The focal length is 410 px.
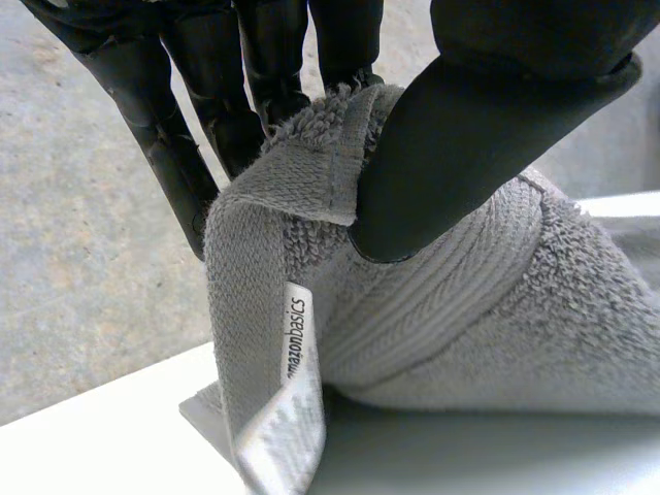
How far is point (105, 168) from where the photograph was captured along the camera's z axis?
516 millimetres

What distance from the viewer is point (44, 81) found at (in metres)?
0.485

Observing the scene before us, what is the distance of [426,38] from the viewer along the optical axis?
77.4 centimetres

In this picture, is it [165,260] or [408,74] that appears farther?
[408,74]

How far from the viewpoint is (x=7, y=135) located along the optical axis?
46.9 centimetres

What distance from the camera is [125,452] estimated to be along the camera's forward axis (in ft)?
1.219

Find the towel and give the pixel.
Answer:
(443, 310)

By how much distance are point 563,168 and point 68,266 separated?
1014 mm

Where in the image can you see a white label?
(294, 352)

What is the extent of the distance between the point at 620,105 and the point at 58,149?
49.87 inches

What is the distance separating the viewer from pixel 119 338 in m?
0.524

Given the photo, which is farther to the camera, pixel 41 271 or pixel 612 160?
pixel 612 160

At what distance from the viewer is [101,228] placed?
51.4 cm

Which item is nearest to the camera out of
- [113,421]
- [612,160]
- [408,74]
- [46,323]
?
[113,421]

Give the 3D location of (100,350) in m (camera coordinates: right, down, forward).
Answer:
(-0.295, 0.127, 0.514)

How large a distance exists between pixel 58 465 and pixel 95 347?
0.164m

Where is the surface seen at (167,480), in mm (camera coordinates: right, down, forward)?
(-132, 185, 324)

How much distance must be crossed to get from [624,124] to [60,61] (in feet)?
4.119

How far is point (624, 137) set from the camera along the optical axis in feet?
3.508
